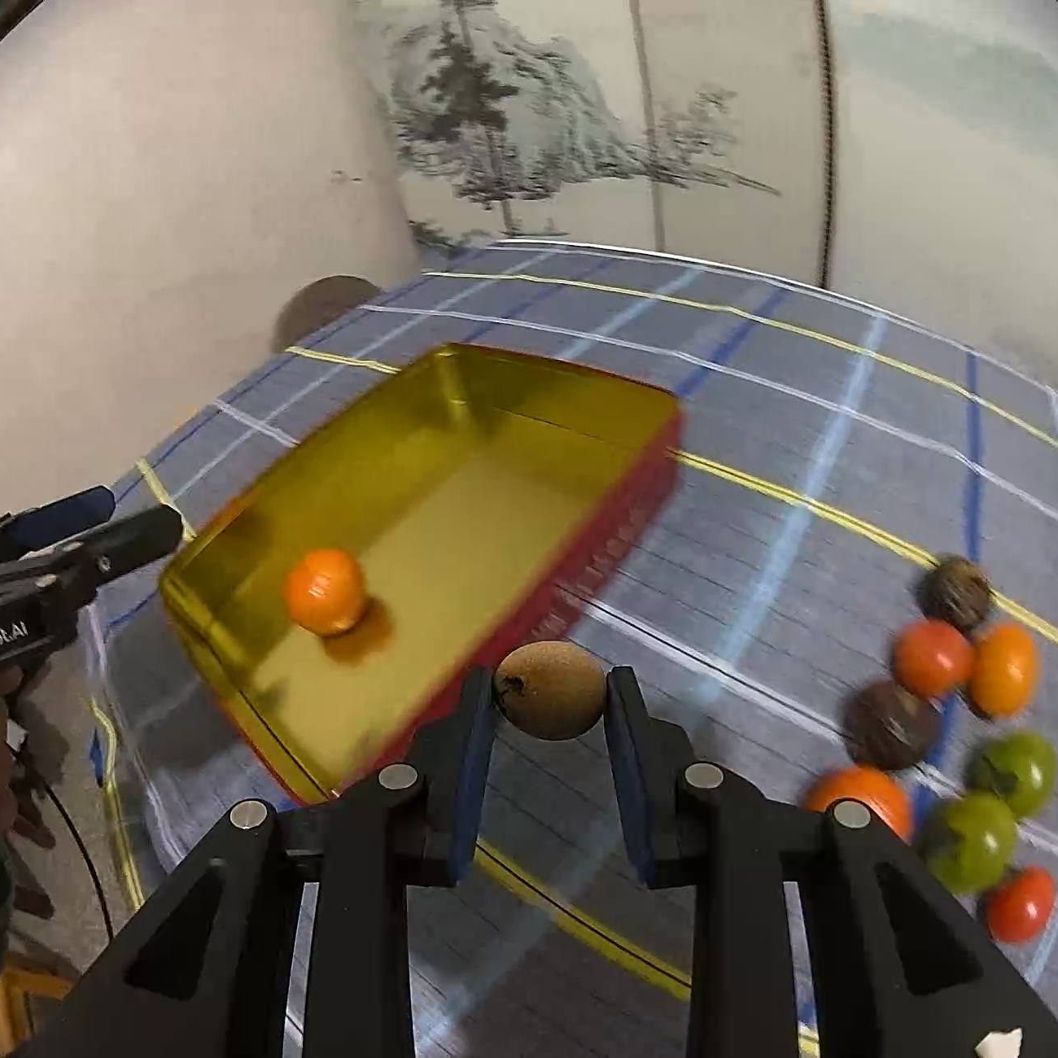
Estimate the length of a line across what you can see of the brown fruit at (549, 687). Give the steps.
Actual span ≈ 2.3 cm
Edge pixels: (549, 640), (549, 741)
Span in the image = 741 − 640 = 101 px
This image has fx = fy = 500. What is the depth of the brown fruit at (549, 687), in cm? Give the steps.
Depth = focal length × actual span ÷ span in the image = 500 × 2.3 ÷ 101 = 11.4 cm
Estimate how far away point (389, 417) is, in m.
0.302
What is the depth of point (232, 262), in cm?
115.3
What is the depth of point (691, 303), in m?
0.412
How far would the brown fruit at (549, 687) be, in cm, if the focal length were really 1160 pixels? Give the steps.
Depth = focal length × actual span ÷ span in the image = 1160 × 2.3 ÷ 101 = 26.4 cm
